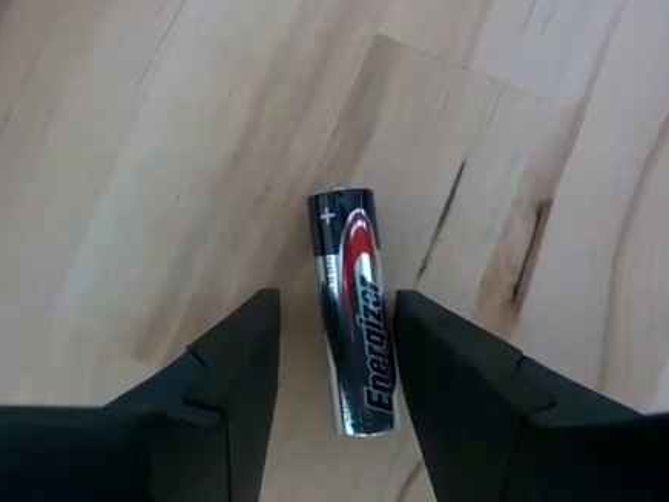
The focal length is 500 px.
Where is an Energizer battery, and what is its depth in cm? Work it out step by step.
Pixel: (353, 310)
Edges: (338, 189), (371, 435)
Span in the image = √((371 − 338)² + (435 − 189)²) = 248 px
Physical span ≈ 5.0 cm
Depth = focal length × physical span ÷ span in the image = 500 × 5.0 ÷ 248 = 10.1 cm
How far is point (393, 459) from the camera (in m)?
0.107
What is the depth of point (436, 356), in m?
0.081
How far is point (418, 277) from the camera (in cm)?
11.0
